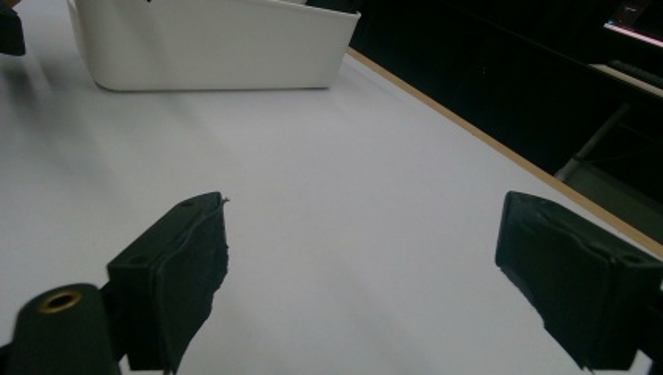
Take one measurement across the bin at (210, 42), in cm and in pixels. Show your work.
True size ≈ 26.3 cm
Edge pixels: (78, 46), (347, 46)
Size in the image = 347 - 78 = 269 px
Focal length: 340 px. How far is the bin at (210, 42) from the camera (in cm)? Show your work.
Depth = focal length · true size / size in the image = 340 · 26.3 / 269 = 33.2 cm
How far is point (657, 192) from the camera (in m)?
1.517
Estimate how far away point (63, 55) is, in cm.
31.1
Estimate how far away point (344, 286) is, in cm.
20.6
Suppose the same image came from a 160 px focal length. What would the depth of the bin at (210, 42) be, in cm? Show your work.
Depth = focal length · true size / size in the image = 160 · 26.3 / 269 = 15.6 cm
